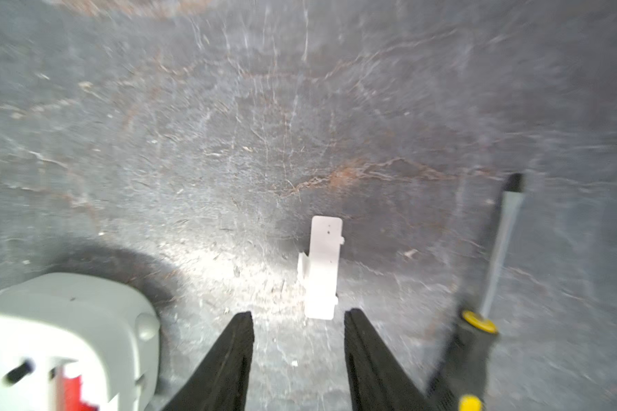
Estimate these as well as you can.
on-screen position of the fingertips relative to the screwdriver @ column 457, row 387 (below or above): above
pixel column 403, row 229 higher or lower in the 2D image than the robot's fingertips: higher
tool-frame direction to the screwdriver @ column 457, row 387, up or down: down
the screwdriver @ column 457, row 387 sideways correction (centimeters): 8.5 right
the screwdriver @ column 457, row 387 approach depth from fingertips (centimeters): 0.7
